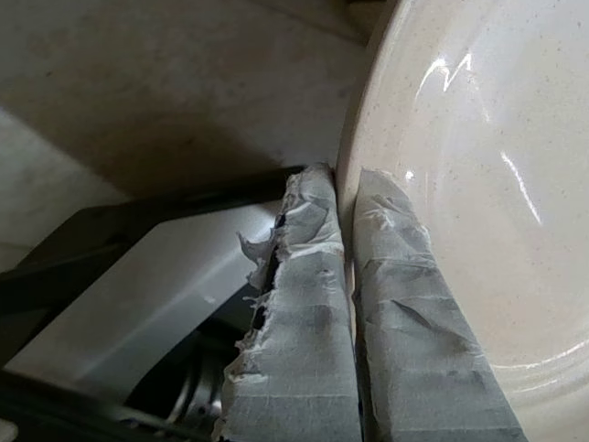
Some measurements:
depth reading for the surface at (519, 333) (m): 0.202
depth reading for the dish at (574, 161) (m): 0.196
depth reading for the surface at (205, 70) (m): 0.674
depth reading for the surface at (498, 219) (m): 0.191
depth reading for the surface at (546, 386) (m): 0.202
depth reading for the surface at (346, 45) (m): 0.741
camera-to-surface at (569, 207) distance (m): 0.201
